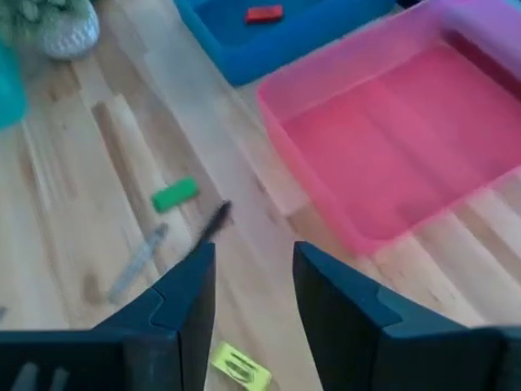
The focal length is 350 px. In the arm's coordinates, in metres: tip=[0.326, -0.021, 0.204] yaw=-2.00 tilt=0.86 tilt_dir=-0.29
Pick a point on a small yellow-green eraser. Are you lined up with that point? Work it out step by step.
Small yellow-green eraser: at (231, 362)
Where the gripper would land if lowered straight down: (281, 337)
Offset right in the image ≈ -0.042 m
Offset up in the image ≈ -0.019 m
Image right, in the arm's axes = (cos(yaw), sin(yaw)) = (cos(-2.00), sin(-2.00)) = (-0.416, -0.909)
Image up, in the arm's axes = (-sin(yaw), cos(yaw)) = (0.909, -0.416)
Move = offset right * image right + offset up * image up = -0.042 * (-0.416, -0.909) + (-0.019) * (0.909, -0.416) = (0.000, 0.046) m
New position = tip + move = (0.326, -0.021) + (0.000, 0.046) = (0.326, 0.025) m
Distance to move = sqrt(0.000^2 + 0.046^2) = 0.046 m
Lined up (within 0.02 m)? 0.046 >= 0.02, so no
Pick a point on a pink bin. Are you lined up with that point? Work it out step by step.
Pink bin: at (409, 113)
Where the gripper would land if lowered straight down: (281, 337)
Offset right in the image ≈ 0.153 m
Offset up in the image ≈ 0.219 m
Image right, in the arm's axes = (cos(yaw), sin(yaw)) = (cos(-2.00), sin(-2.00)) = (-0.416, -0.909)
Image up, in the arm's axes = (-sin(yaw), cos(yaw)) = (0.909, -0.416)
Move = offset right * image right + offset up * image up = 0.153 * (-0.416, -0.909) + 0.219 * (0.909, -0.416) = (0.135, -0.230) m
New position = tip + move = (0.326, -0.021) + (0.135, -0.230) = (0.461, -0.251) m
Distance to move = sqrt(0.135^2 + (-0.230)^2) = 0.267 m
Lined up (within 0.02 m)? 0.267 >= 0.02, so no
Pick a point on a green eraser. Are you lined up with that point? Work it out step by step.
Green eraser: at (182, 189)
Where the gripper would land if lowered straight down: (281, 337)
Offset right in the image ≈ -0.090 m
Offset up in the image ≈ 0.145 m
Image right, in the arm's axes = (cos(yaw), sin(yaw)) = (cos(-2.00), sin(-2.00)) = (-0.416, -0.909)
Image up, in the arm's axes = (-sin(yaw), cos(yaw)) = (0.909, -0.416)
Move = offset right * image right + offset up * image up = -0.090 * (-0.416, -0.909) + 0.145 * (0.909, -0.416) = (0.169, 0.021) m
New position = tip + move = (0.326, -0.021) + (0.169, 0.021) = (0.495, 0.000) m
Distance to move = sqrt(0.169^2 + 0.021^2) = 0.170 m
Lined up (within 0.02 m)? 0.170 >= 0.02, so no
